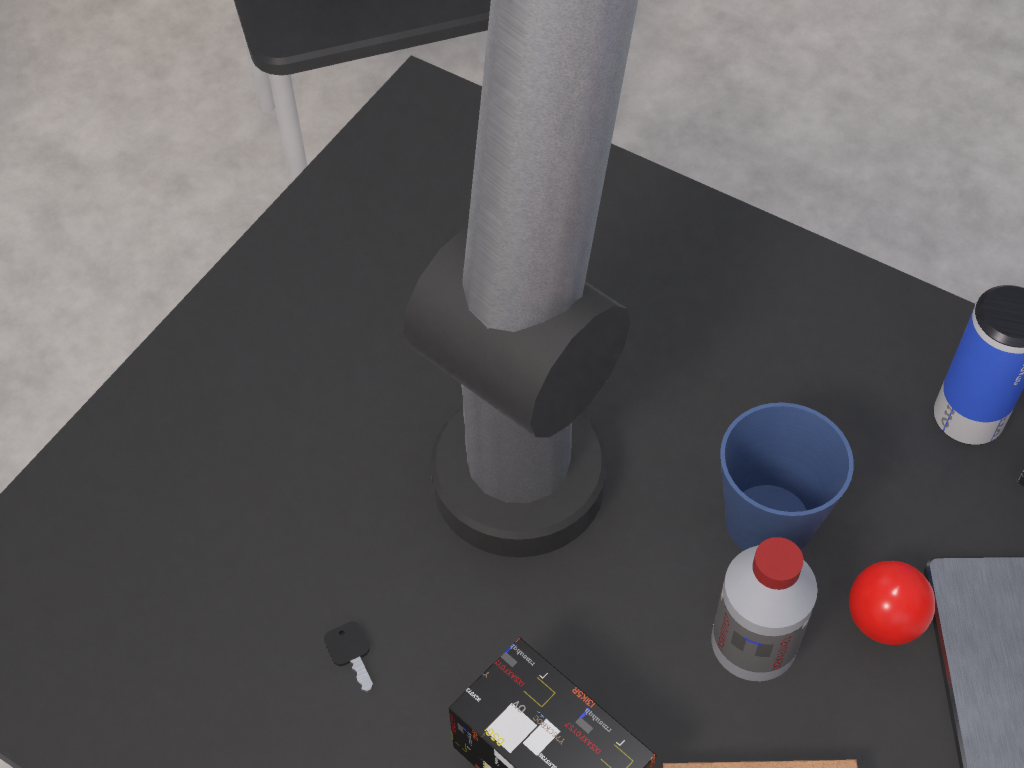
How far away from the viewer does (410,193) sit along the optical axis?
1.25m

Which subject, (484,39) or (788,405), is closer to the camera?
(788,405)

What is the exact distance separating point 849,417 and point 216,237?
4.603 feet

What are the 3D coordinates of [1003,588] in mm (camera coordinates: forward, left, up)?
(1020, -342, -142)

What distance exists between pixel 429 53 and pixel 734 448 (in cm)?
164.2

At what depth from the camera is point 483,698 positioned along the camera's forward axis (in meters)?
0.92

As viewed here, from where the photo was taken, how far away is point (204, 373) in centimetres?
114.5

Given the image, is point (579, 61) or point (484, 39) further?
point (484, 39)

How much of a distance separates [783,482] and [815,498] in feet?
0.10

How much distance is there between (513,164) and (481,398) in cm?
20.1

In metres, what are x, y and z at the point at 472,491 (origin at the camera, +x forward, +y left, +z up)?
(1.042, 0.028, -0.076)

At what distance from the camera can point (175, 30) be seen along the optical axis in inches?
100.69

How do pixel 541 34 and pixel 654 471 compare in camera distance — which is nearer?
pixel 541 34

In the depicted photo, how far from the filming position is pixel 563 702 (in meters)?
0.92

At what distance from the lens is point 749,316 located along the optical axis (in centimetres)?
117.0

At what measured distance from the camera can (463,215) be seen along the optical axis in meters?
1.23

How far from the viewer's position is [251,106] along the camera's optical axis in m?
2.45
